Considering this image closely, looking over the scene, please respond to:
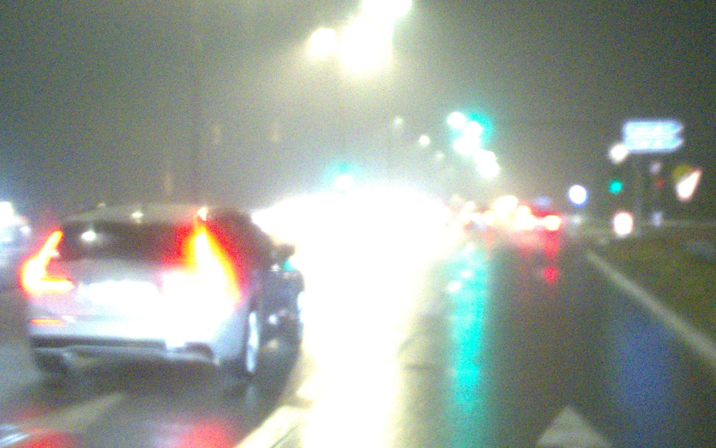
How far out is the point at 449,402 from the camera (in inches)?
461

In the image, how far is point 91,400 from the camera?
11144 mm

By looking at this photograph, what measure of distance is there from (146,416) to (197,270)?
1.25 m

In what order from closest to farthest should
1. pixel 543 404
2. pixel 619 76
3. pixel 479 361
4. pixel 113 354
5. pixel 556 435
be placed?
pixel 556 435, pixel 113 354, pixel 543 404, pixel 479 361, pixel 619 76

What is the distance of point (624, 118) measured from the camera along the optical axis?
6836 centimetres

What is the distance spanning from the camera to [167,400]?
437 inches

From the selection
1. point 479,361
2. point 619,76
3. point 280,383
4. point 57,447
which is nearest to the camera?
point 57,447

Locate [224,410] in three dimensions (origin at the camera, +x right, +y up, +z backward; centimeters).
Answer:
(-98, -136, -1097)

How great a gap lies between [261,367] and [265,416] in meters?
1.00

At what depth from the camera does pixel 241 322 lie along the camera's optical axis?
11.5m

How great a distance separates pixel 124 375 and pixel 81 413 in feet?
1.32

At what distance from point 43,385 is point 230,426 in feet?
6.77

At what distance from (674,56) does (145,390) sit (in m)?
59.4

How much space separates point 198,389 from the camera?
1112cm

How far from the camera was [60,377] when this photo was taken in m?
12.1

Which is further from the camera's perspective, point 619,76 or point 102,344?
point 619,76

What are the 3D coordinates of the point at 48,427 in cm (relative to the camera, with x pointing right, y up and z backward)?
(-207, -136, -999)

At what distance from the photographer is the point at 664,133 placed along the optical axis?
6799 centimetres

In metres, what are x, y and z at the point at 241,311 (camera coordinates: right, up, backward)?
(-0.90, -0.67, -11.42)

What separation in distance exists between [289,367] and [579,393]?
9.05ft

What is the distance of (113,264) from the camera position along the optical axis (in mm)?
11175

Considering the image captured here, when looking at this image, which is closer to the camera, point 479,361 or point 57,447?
point 57,447

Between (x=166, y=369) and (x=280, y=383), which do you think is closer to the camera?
(x=166, y=369)
